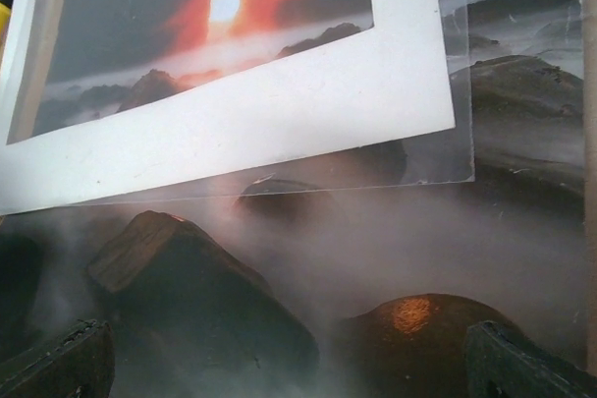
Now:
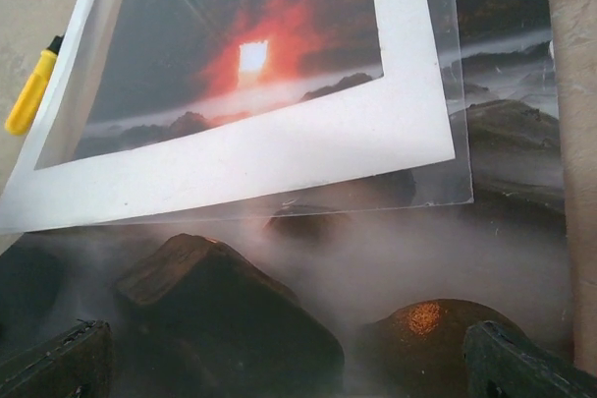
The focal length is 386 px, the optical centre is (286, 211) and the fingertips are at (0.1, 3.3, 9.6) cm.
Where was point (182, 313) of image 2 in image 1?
[150, 301]
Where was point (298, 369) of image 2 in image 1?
[270, 367]
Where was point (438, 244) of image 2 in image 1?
[431, 229]
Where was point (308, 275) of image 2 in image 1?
[282, 260]
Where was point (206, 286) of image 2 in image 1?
[174, 270]
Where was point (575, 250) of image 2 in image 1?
[594, 240]
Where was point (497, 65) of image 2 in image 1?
[510, 12]
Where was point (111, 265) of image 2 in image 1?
[82, 248]
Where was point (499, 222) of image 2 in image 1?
[504, 205]
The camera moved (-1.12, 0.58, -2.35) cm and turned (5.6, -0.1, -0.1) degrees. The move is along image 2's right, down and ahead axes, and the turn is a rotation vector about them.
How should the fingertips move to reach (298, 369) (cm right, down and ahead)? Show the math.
Same point in image 1: (270, 367)
Lens distortion: small
Corrected for the turn = (270, 367) rotated by (-5.6, 0.1, 0.1) degrees = (270, 413)
Shift in y = 413 - 369 = 44 px
Pixels from centre = 413 - 211 = 202 px
Depth = (focal length × move down - pixels from centre × move ahead) / shift = (386 × 0.58 - 202 × (-2.35)) / 44 = (223.88 - (-474.7)) / 44 = 698.58 / 44 = 15.9 cm
Right of the camera = (x - centre x) × depth / focal length = (298 - 286) × 15.9 / 386 = 0.5 cm
Down from the camera = (y - centre y) × depth / focal length = (369 - 211) × 15.9 / 386 = 6.5 cm
From the fingertips = (right, down, depth) - fingertips = (0.5, 6.5, 15.9) - (0.1, 3.3, 9.6) = (0.4, 3.2, 6.3) cm
Would the fingertips close on that exact spot? no
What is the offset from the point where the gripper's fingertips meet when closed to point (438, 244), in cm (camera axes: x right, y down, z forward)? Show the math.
Same point in image 1: (431, 229)
Lens distortion: small
Corrected for the turn = (431, 229) rotated by (-5.6, 0.1, 0.1) degrees = (433, 267)
Shift in y = 267 - 244 = 23 px
Pixels from centre = 267 - 211 = 56 px
Depth = (focal length × move down - pixels from centre × move ahead) / shift = (386 × 0.58 - 56 × (-2.35)) / 23 = (223.88 - (-131.6)) / 23 = 355.48 / 23 = 15.5 cm
Right of the camera = (x - centre x) × depth / focal length = (438 - 286) × 15.5 / 386 = 6.1 cm
Down from the camera = (y - centre y) × depth / focal length = (244 - 211) × 15.5 / 386 = 1.3 cm
From the fingertips = (right, down, depth) - fingertips = (6.1, 1.3, 15.5) - (0.1, 3.3, 9.6) = (6.0, -2.0, 5.9) cm
Would the fingertips close on that exact spot? no
